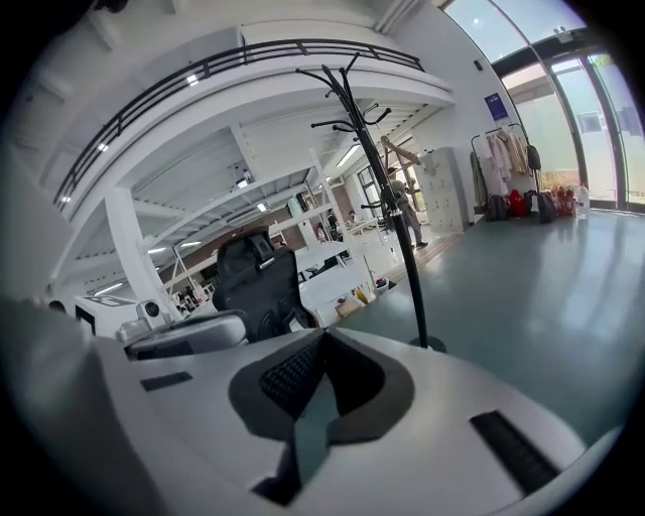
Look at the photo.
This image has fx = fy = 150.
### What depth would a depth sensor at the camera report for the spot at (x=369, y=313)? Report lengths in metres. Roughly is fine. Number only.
1.5

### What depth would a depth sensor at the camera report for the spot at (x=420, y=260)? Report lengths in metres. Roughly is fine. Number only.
2.3

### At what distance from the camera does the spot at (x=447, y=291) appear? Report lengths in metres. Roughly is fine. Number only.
1.3

